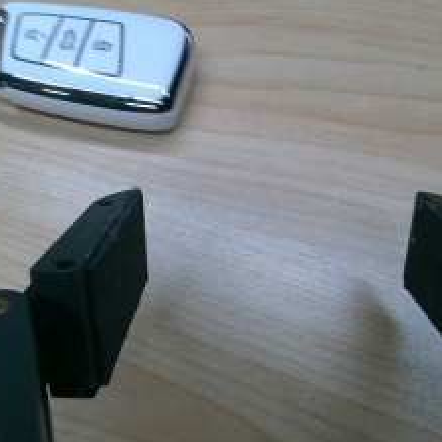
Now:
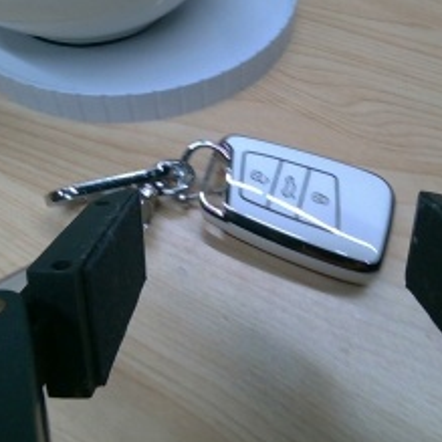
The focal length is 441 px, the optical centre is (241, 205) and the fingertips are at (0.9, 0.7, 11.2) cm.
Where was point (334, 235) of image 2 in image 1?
[118, 81]
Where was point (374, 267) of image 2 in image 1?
[166, 107]
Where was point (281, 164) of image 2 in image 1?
[61, 20]
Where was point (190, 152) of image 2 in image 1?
out of view
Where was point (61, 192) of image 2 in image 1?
out of view
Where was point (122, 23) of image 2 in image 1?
out of view
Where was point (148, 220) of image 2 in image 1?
out of view
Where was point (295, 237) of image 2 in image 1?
[74, 88]
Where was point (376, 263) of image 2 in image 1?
[167, 102]
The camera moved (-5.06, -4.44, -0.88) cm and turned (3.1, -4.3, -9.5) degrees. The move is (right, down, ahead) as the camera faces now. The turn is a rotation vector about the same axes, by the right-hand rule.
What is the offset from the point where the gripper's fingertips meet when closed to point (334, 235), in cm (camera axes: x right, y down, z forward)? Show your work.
Same point in image 1: (118, 81)
Lens distortion: small
Without the rotation = (118, 81) rotated by (-3.1, 4.3, 9.5) degrees = (174, 93)
Disparity in x = 174 - 334 = -160 px
Pixels from centre = 174 - 241 = -67 px
Depth = (focal length * move right - pixels from centre * move ahead) / disparity = (441 * (-5.06) - (-67) * (-0.88)) / (-160) = (-2231.46 - 58.96) / (-160) = -2290.42 / (-160) = 14.3 cm
Right of the camera = (x - centre x) * depth / focal length = (334 - 241) * 14.3 / 441 = 3.0 cm
Down from the camera = (y - centre y) * depth / focal length = (235 - 205) * 14.3 / 441 = 1.0 cm
From the fingertips = (right, down, depth) - fingertips = (3.0, 1.0, 14.3) - (0.9, 0.7, 11.2) = (2.1, 0.3, 3.1) cm
If I closed now, would that point be between the fingertips? no
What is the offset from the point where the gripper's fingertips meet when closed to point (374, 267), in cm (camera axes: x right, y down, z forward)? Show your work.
Same point in image 1: (166, 107)
Lens distortion: small
Without the rotation = (166, 107) rotated by (-3.1, 4.3, 9.5) degrees = (215, 124)
Disparity in x = 215 - 374 = -159 px
Pixels from centre = 215 - 241 = -26 px
Depth = (focal length * move right - pixels from centre * move ahead) / disparity = (441 * (-5.06) - (-26) * (-0.88)) / (-159) = (-2231.46 - 22.88) / (-159) = -2254.34 / (-159) = 14.2 cm
Right of the camera = (x - centre x) * depth / focal length = (374 - 241) * 14.2 / 441 = 4.3 cm
Down from the camera = (y - centre y) * depth / focal length = (267 - 205) * 14.2 / 441 = 2.0 cm
From the fingertips = (right, down, depth) - fingertips = (4.3, 2.0, 14.2) - (0.9, 0.7, 11.2) = (3.4, 1.3, 3.0) cm
If I closed now, would that point be between the fingertips? no
